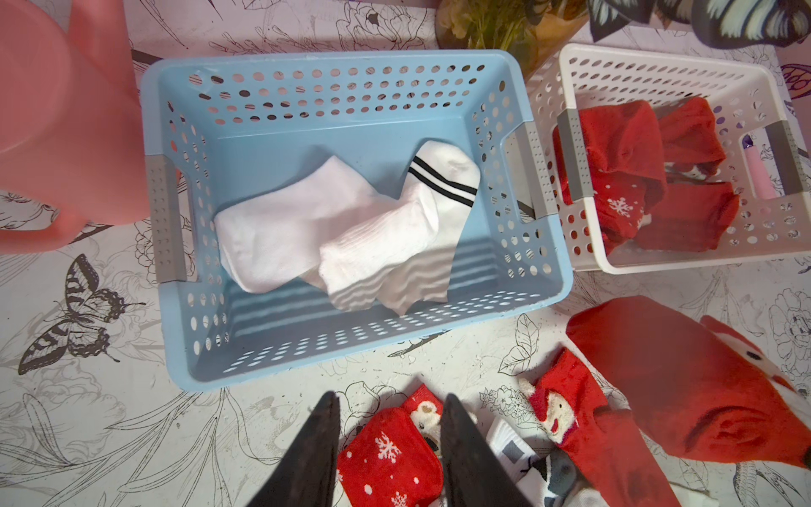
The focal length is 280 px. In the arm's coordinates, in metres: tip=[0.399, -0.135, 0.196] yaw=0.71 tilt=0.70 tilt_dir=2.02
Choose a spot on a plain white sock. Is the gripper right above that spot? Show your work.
Plain white sock: pixel (274, 229)
Going straight down, the gripper lands at: (350, 346)
Error right in the image: about -0.072 m
Error up in the image: about 0.099 m
Image right, in the arm's axes = (cos(yaw), sin(yaw)) = (cos(0.71), sin(0.71)) = (0.758, 0.652)
Image up, in the arm's axes = (-sin(yaw), cos(yaw)) = (-0.652, 0.758)
Move = error right * image right + error up * image up = -0.072 * (0.758, 0.652) + 0.099 * (-0.652, 0.758) = (-0.119, 0.028) m
Target = tip + move = (0.399, -0.135) + (-0.119, 0.028) = (0.280, -0.107) m
Distance to move = sqrt((-0.119)^2 + 0.028^2) = 0.122 m
Lined up (within 0.02 m)? 0.122 >= 0.02, so no
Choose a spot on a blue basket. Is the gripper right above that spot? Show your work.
Blue basket: pixel (246, 120)
Going straight down, the gripper lands at: (350, 346)
Error right in the image: about -0.102 m
Error up in the image: about 0.192 m
Image right, in the arm's axes = (cos(yaw), sin(yaw)) = (cos(0.71), sin(0.71)) = (0.758, 0.652)
Image up, in the arm's axes = (-sin(yaw), cos(yaw)) = (-0.652, 0.758)
Move = error right * image right + error up * image up = -0.102 * (0.758, 0.652) + 0.192 * (-0.652, 0.758) = (-0.203, 0.079) m
Target = tip + move = (0.399, -0.135) + (-0.203, 0.079) = (0.196, -0.056) m
Distance to move = sqrt((-0.203)^2 + 0.079^2) = 0.218 m
Lined up (within 0.02 m)? 0.218 >= 0.02, so no
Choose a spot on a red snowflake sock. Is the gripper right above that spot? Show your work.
Red snowflake sock: pixel (390, 467)
Going straight down, the gripper lands at: (350, 346)
Error right in the image: about 0.034 m
Error up in the image: about -0.090 m
Image right, in the arm's axes = (cos(yaw), sin(yaw)) = (cos(0.71), sin(0.71)) = (0.758, 0.652)
Image up, in the arm's axes = (-sin(yaw), cos(yaw)) = (-0.652, 0.758)
Move = error right * image right + error up * image up = 0.034 * (0.758, 0.652) + (-0.090) * (-0.652, 0.758) = (0.084, -0.046) m
Target = tip + move = (0.399, -0.135) + (0.084, -0.046) = (0.483, -0.181) m
Distance to move = sqrt(0.084^2 + (-0.046)^2) = 0.096 m
Lined up (within 0.02 m)? 0.096 >= 0.02, so no
